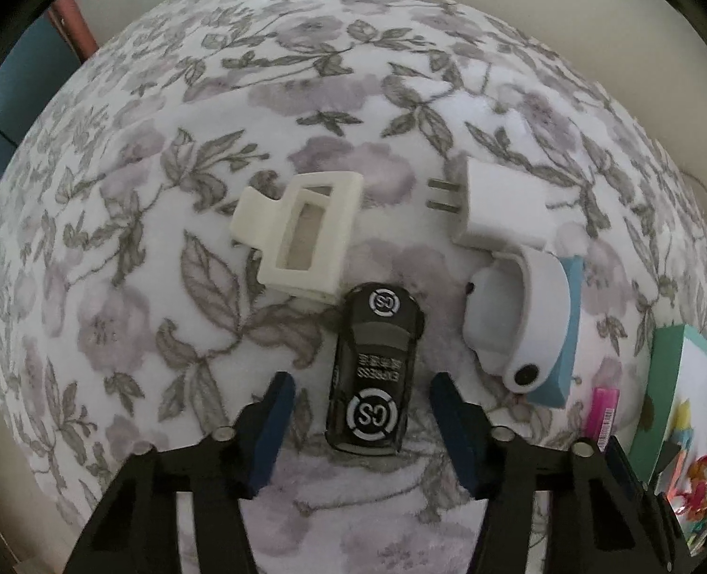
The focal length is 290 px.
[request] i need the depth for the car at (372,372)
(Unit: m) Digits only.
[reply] 0.097
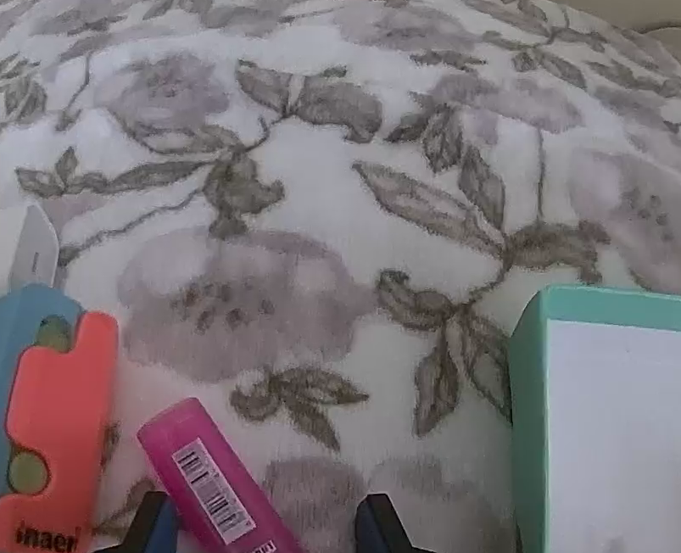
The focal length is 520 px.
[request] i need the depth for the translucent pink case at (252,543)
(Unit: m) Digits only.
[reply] 0.103
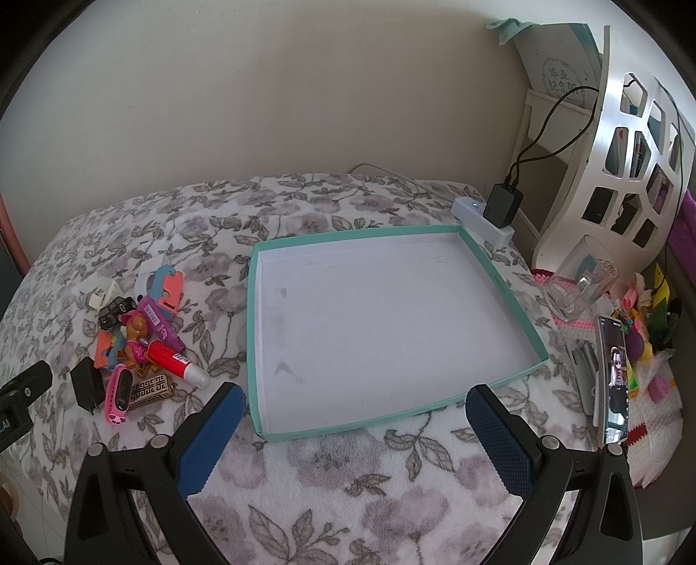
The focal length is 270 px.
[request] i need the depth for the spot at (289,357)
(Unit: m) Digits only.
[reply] 0.251
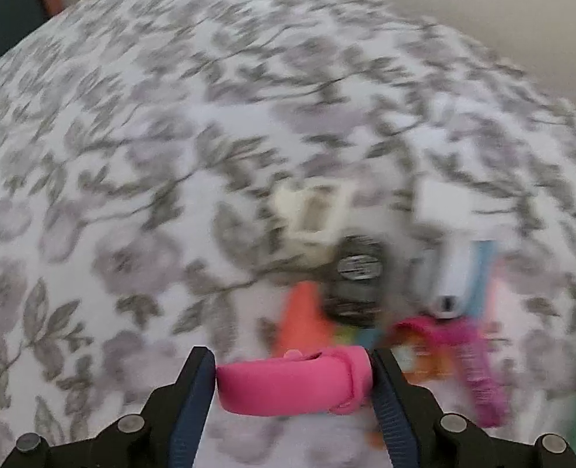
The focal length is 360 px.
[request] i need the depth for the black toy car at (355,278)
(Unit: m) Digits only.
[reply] 0.184
